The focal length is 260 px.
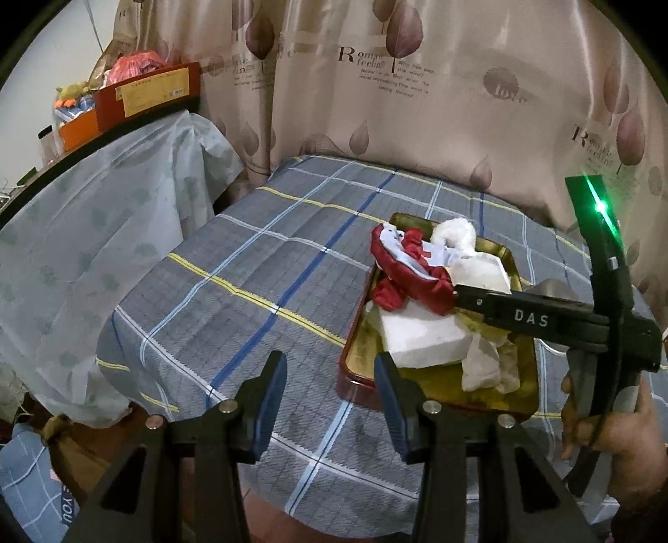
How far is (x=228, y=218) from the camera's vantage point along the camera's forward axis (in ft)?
1.243

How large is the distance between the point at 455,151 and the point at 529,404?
1.646 ft

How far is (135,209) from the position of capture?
1.795 ft

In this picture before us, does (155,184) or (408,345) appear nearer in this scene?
(408,345)

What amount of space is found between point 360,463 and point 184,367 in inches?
6.85

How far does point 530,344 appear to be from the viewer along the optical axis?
18.4 cm

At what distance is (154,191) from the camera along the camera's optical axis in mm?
579

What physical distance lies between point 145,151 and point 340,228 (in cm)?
62.0

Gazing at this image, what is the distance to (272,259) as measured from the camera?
31.5 centimetres

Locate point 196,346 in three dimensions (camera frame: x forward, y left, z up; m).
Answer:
(0.222, 0.129, -0.057)

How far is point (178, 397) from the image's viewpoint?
19.3 cm

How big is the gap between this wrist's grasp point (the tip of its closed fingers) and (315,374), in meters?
0.096

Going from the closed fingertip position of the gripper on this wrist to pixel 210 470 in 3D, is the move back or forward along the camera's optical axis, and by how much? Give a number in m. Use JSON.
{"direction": "back", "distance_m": 0.082}

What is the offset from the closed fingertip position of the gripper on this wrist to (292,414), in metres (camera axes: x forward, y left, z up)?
(0.058, 0.029, -0.068)

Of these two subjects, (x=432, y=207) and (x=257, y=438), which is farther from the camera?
(x=432, y=207)

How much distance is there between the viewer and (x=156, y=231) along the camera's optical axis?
2.016 ft

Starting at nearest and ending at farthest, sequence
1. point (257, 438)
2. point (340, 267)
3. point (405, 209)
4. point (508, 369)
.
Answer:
1. point (257, 438)
2. point (508, 369)
3. point (340, 267)
4. point (405, 209)

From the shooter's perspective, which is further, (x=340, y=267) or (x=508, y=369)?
(x=340, y=267)

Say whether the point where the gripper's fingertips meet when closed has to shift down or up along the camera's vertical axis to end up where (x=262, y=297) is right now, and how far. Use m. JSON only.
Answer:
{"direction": "up", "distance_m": 0.024}

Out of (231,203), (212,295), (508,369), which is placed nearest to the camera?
(508,369)

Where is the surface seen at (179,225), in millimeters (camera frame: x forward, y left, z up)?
(658, 447, 185)

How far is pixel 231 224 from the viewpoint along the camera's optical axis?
0.369m

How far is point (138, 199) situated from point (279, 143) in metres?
0.431

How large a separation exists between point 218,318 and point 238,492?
0.223m

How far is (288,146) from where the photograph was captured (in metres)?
0.568

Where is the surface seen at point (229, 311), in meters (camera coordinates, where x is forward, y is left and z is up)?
(0.257, 0.106, -0.025)

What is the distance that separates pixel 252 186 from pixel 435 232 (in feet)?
1.826
